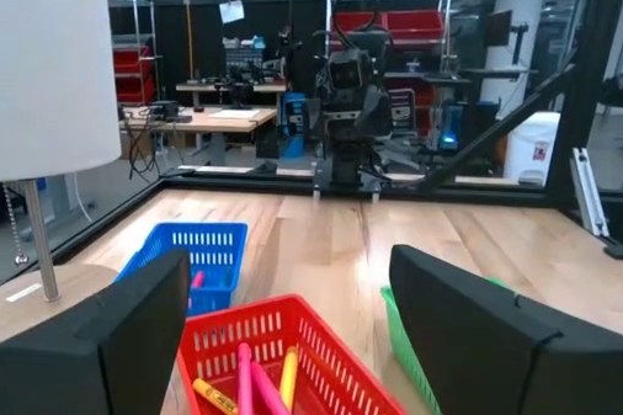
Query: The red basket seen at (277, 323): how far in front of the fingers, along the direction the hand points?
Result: approximately 0.185 meters
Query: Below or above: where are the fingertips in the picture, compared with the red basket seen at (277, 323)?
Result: above
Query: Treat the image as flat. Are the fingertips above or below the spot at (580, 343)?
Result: above
